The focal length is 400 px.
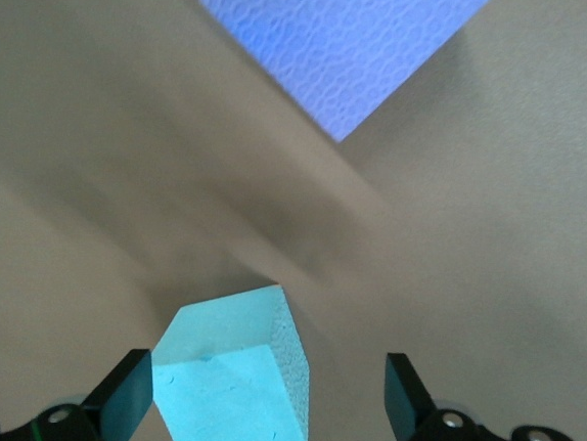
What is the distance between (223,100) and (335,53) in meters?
0.086

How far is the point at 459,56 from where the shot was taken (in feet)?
0.524

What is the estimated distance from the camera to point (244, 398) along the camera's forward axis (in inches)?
6.70

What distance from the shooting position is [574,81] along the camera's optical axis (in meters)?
0.157

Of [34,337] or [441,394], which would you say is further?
[34,337]

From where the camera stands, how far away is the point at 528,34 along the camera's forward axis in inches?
6.02

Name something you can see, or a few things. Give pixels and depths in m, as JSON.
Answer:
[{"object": "light blue block", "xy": [231, 382], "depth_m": 0.168}]

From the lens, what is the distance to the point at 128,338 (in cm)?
25.2

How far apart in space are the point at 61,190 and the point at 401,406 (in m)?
0.201

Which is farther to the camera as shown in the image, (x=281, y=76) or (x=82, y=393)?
(x=82, y=393)

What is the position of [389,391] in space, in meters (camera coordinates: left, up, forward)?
(-0.035, -0.063, 0.145)

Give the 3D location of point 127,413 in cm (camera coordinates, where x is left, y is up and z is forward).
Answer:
(5.4, -6.3, 12.8)

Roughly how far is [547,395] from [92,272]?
270 mm

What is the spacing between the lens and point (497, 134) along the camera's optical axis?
0.169 meters

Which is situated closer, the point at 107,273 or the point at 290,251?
the point at 290,251

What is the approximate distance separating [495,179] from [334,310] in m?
0.104

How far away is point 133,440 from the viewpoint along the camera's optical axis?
0.275 m

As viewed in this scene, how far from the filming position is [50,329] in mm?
261
